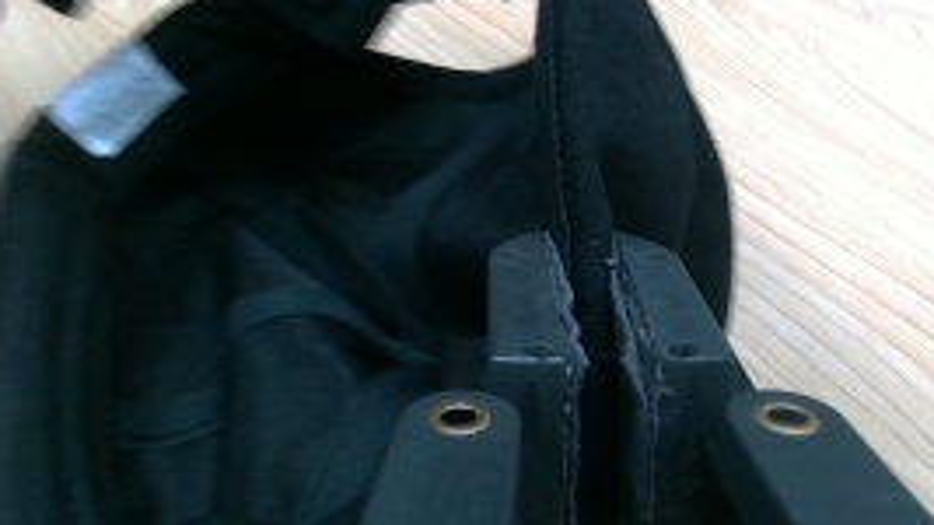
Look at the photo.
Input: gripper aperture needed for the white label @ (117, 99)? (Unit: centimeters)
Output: 2.1 cm
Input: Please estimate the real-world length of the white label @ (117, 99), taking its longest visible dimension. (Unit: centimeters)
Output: 3.1 cm
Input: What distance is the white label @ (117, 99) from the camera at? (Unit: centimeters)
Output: 21.2 cm
